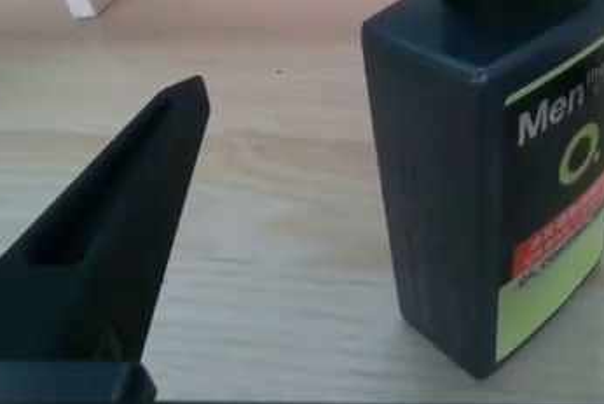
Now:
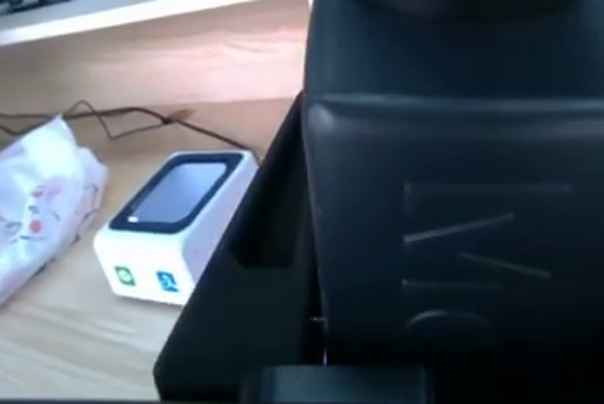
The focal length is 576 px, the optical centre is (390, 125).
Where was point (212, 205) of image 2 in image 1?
out of view
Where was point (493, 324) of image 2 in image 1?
moved
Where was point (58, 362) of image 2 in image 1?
out of view
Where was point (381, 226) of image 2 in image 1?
on the gripper
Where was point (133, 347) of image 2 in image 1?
out of view
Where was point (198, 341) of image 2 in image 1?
on the gripper
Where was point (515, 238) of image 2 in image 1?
on the gripper
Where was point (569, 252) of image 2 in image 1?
on the gripper
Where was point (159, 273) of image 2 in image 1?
out of view
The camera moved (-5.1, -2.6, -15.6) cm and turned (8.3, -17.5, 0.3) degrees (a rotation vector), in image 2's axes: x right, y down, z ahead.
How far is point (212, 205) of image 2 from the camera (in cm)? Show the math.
Match in image 1: out of view, so can't triangulate
Depth by eye ~ 43.3 cm
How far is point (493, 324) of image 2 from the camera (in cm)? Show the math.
Match in image 1: it moved, so can't triangulate
Depth by eye ~ 7.1 cm
